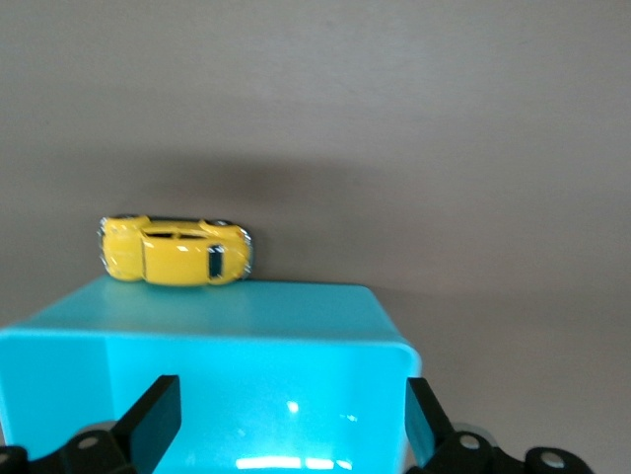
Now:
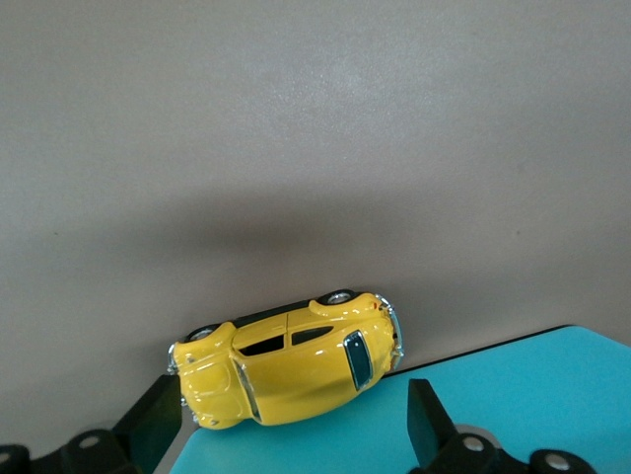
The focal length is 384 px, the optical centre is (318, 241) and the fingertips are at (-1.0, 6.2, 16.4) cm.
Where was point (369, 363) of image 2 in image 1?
[221, 266]
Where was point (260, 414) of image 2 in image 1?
[146, 274]
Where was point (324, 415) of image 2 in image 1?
[185, 288]
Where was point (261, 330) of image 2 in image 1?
[164, 226]
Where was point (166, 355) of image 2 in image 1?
[99, 225]
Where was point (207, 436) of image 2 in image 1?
[111, 279]
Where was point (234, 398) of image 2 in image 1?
[134, 261]
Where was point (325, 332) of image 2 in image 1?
[200, 239]
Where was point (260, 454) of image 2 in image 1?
[139, 296]
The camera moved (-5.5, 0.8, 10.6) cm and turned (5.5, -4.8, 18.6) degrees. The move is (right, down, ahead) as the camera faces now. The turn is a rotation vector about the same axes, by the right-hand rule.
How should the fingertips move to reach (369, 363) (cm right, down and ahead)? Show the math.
Same point in image 1: (221, 266)
Lens distortion: small
With the camera's turn undone = (221, 266) rotated by (-5.5, 4.8, -18.6) degrees = (272, 327)
Shift in x = 272 − 369 = -97 px
Pixels from centre = 272 − 318 = -46 px
Depth = (focal length × move right − pixels from centre × move ahead) ÷ shift = (384 × (-5.5) − (-46) × 10.6) ÷ (-97) = (-2112 − (-487.6)) ÷ (-97) = -1624.4 ÷ (-97) = 16.7 cm
Right of the camera = (x − centre x) × depth ÷ focal length = (369 − 318) × 16.7 ÷ 384 = 2.2 cm
Down from the camera = (y − centre y) × depth ÷ focal length = (363 − 241) × 16.7 ÷ 384 = 5.3 cm
Offset = (right, down, depth) − fingertips = (2.2, 5.3, 16.7) − (-1.0, 6.2, 16.4) = (3.2, -0.9, 0.3) cm
Would closing now pinch that exact spot? maybe
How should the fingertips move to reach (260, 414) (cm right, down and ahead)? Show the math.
Same point in image 1: (146, 274)
Lens distortion: small
With the camera's turn undone = (146, 274) rotated by (-5.5, 4.8, -18.6) degrees = (205, 357)
Shift in y = 357 − 414 = -57 px
Pixels from centre = 357 − 241 = 116 px
Depth = (focal length × move down − pixels from centre × move ahead) ÷ shift = (384 × 0.8 − 116 × 10.6) ÷ (-57) = (307.2 − 1229.6) ÷ (-57) = -922.4 ÷ (-57) = 16.2 cm
Right of the camera = (x − centre x) × depth ÷ focal length = (260 − 318) × 16.2 ÷ 384 = -2.4 cm
Down from the camera = (y − centre y) × depth ÷ focal length = (414 − 241) × 16.2 ÷ 384 = 7.3 cm
Offset = (right, down, depth) − fingertips = (-2.4, 7.3, 16.2) − (-1.0, 6.2, 16.4) = (-1.4, 1.1, -0.2) cm
Would closing now pinch that exact spot? maybe
